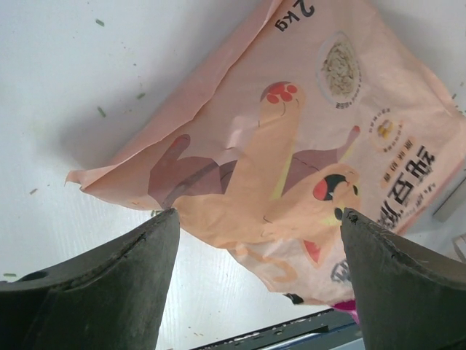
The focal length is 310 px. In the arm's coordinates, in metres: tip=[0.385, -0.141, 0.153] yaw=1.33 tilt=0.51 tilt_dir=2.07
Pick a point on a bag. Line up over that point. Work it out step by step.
Bag: pixel (312, 127)
Spot straight below the gripper: (212, 142)
Gap right in the picture ≈ 0.073 m
Gap up in the picture ≈ 0.004 m
Picture right, in the arm's axes = (cos(yaw), sin(yaw)) = (cos(1.33), sin(1.33)) = (0.238, 0.971)
Picture up, in the arm's axes = (-sin(yaw), cos(yaw)) = (-0.971, 0.238)
Move = gap right * picture right + gap up * picture up = 0.073 * (0.238, 0.971) + 0.004 * (-0.971, 0.238) = (0.013, 0.072) m
New position = tip + move = (0.385, -0.141) + (0.013, 0.072) = (0.398, -0.069) m
Length of the move = sqrt(0.013^2 + 0.072^2) = 0.073 m
Lined up already (within 0.02 m)? 0.073 >= 0.02, so no
